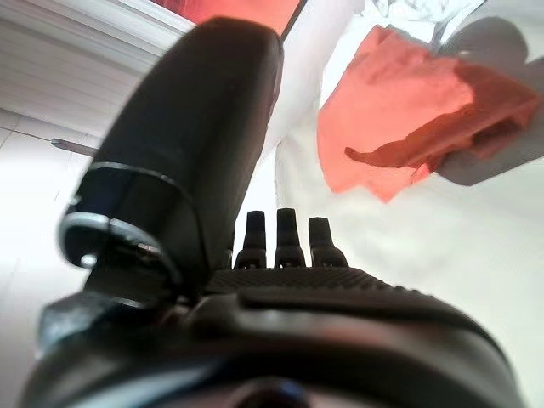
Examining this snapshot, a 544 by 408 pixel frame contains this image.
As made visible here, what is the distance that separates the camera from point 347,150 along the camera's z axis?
31.8 centimetres

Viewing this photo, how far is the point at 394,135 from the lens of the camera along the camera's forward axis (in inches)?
10.87

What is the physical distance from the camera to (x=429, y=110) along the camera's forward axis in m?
0.25

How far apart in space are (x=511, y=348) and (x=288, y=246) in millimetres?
192

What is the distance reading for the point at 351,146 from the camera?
1.023ft

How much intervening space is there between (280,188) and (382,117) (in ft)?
0.96

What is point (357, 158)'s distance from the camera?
12.23 inches

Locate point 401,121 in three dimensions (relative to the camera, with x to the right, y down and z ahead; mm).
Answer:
(155, -82, 268)

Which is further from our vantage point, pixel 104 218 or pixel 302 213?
pixel 302 213

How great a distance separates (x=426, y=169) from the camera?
0.28 metres

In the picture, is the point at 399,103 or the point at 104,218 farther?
the point at 399,103

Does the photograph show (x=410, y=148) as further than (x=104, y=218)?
Yes

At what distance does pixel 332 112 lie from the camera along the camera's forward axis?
0.32 metres

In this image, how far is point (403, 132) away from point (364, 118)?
4.3cm

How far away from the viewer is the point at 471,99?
231 millimetres

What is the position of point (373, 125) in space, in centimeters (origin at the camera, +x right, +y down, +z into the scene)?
(13.4, -8.4, 28.7)

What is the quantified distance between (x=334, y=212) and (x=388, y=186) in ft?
0.30
